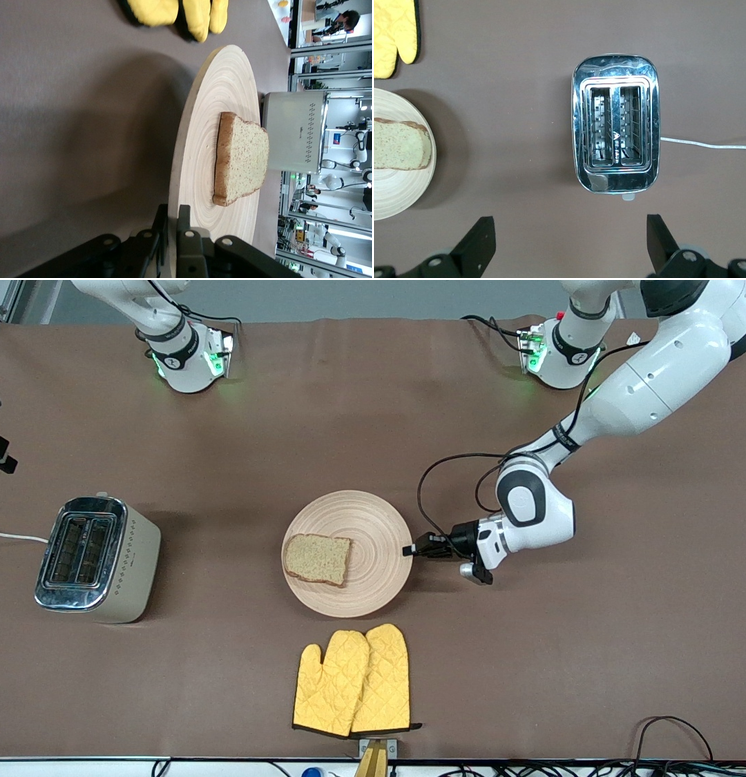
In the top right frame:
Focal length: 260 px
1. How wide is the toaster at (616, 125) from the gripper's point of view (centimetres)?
16 cm
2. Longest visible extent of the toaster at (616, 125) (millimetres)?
246 mm
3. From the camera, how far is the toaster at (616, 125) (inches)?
18 in
